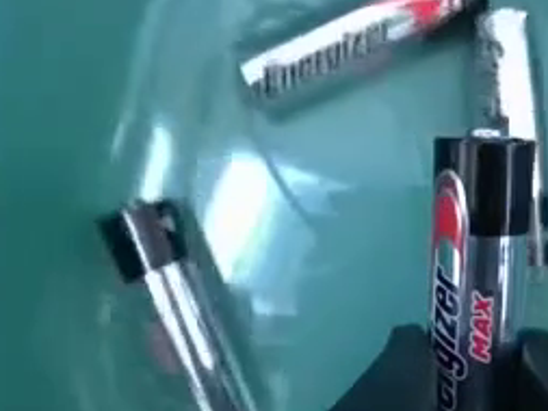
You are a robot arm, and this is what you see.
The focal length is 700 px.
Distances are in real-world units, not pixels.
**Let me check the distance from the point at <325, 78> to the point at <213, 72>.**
0.023 m

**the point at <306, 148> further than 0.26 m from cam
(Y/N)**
N

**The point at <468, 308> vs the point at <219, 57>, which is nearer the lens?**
the point at <468, 308>

